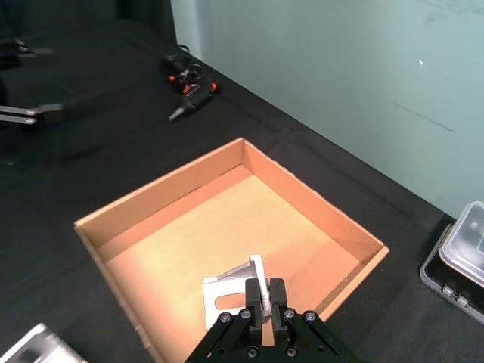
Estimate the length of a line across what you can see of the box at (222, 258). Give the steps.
Real size: about 21.2 cm
Edge pixels: (125, 309), (329, 203)
Size in pixels = sqrt((329 - 125)^2 + (309 - 203)^2) = 230 px
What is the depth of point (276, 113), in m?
0.470
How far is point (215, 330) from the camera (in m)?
0.123
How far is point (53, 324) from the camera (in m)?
0.245
